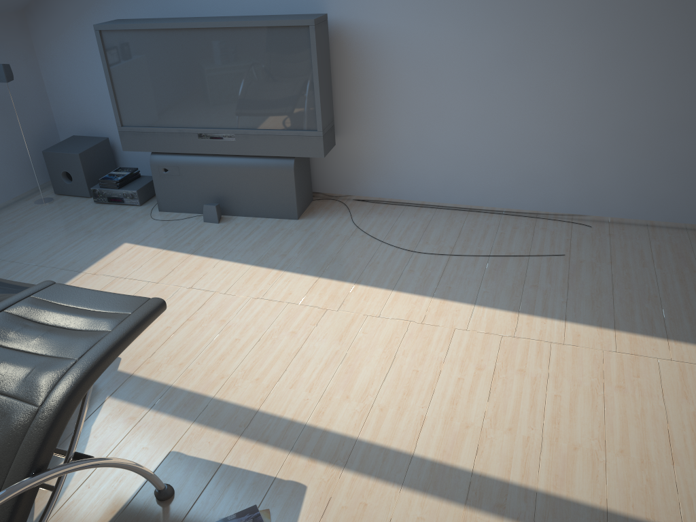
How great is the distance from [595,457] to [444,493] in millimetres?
651

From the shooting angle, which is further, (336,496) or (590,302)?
(590,302)

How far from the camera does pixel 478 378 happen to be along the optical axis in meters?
2.91

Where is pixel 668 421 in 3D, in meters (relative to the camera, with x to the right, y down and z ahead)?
(1.38, 0.69, 2.60)

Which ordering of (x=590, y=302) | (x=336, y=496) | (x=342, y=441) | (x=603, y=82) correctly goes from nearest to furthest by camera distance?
(x=336, y=496)
(x=342, y=441)
(x=590, y=302)
(x=603, y=82)

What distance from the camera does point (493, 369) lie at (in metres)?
2.97

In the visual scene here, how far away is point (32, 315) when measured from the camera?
233cm

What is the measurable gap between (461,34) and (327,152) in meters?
1.24

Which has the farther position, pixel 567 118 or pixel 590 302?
pixel 567 118

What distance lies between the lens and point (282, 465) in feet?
8.18

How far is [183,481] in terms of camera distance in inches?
96.3

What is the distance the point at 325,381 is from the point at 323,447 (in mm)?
434

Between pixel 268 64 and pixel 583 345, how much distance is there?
2.76 meters

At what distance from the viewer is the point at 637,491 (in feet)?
7.52

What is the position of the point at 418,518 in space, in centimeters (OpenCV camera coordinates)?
(26, 95, 223)

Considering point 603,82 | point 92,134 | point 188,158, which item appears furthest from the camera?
point 92,134

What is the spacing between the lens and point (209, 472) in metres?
2.48

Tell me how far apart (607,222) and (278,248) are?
2372mm

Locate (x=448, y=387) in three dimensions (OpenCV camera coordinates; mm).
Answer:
(477, 603, 2866)

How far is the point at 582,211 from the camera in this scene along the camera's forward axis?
14.4 ft

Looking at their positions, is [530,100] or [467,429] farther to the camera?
[530,100]

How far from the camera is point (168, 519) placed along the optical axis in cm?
229

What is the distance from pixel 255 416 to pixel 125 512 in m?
0.67
